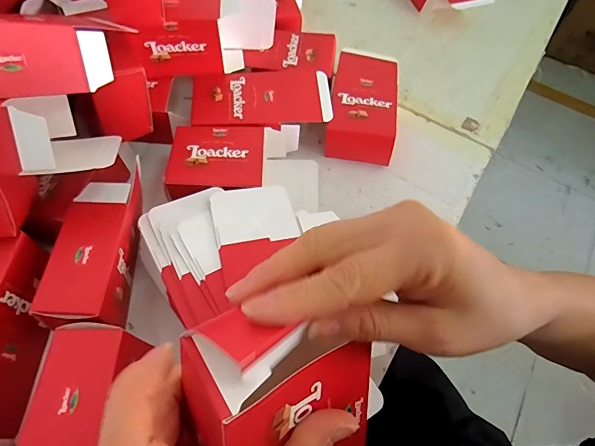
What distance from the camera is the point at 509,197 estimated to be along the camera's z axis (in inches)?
56.50

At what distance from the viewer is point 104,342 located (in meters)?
0.275

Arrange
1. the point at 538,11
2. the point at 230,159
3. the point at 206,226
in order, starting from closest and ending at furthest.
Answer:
1. the point at 206,226
2. the point at 230,159
3. the point at 538,11

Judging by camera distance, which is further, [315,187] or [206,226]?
[315,187]

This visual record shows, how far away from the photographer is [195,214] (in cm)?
36.4

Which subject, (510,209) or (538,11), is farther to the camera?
(510,209)

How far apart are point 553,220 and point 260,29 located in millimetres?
1289

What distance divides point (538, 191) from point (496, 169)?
163mm

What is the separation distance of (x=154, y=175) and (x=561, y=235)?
138.5 centimetres

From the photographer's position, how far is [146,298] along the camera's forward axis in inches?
14.90

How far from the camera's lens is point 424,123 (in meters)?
0.524

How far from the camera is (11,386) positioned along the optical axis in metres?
0.301

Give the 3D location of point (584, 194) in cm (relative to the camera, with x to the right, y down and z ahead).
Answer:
(104.1, -10.4, 138.8)

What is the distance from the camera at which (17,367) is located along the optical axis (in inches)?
12.13

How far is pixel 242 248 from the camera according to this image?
1.155 feet

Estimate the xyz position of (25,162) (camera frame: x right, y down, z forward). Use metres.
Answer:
(-0.202, -0.045, 0.281)

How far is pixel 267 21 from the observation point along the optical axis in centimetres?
46.3

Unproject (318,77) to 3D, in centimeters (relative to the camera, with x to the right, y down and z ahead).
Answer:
(2.6, -18.0, 47.4)

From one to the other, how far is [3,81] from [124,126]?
121 millimetres

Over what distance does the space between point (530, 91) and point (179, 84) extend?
169.5cm

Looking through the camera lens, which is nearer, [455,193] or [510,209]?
[455,193]

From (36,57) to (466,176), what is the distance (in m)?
0.460

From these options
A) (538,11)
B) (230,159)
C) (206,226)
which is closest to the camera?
(206,226)
